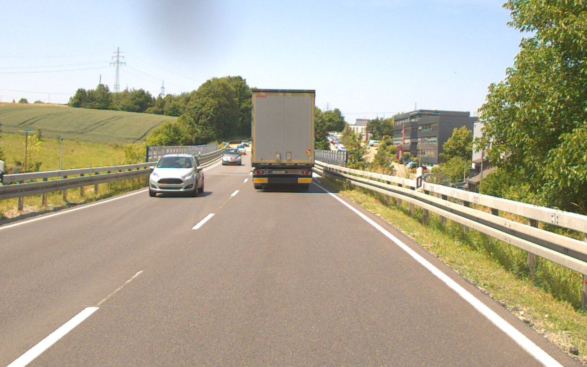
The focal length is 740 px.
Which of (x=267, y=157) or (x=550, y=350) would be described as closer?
(x=550, y=350)

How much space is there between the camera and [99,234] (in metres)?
14.4

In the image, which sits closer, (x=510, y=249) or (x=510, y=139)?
(x=510, y=249)

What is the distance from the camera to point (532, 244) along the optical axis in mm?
9029

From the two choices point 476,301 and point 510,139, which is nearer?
point 476,301

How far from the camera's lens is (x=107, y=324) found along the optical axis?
6780 millimetres

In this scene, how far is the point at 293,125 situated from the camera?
29.3 m

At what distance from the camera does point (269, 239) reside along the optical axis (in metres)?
13.6

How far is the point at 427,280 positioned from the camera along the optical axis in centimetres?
923

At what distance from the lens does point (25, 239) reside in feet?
45.1

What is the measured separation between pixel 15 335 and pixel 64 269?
12.4ft

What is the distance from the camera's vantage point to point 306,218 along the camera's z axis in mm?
18227

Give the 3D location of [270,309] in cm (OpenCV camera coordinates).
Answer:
(-23, 121, 757)

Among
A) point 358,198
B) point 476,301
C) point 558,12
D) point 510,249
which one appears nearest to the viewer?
point 476,301

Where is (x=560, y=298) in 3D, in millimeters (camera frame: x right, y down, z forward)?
(3079, 1265, 8558)

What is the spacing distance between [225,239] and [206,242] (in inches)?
23.7

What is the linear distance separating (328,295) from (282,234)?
6.26 metres

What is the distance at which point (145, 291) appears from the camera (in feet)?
27.7

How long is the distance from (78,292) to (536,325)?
487cm

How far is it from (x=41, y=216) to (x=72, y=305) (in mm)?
10962

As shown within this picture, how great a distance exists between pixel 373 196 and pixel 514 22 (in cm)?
721

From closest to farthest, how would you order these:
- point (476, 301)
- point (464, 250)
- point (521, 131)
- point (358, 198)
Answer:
point (476, 301)
point (464, 250)
point (521, 131)
point (358, 198)

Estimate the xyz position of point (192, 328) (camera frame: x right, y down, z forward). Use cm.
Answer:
(-90, 123, 673)
